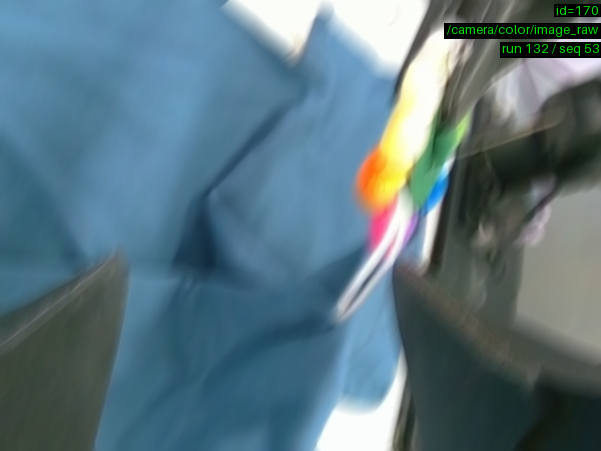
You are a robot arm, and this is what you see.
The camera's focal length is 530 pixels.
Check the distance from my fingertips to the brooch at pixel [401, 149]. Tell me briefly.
About 5cm straight-line.

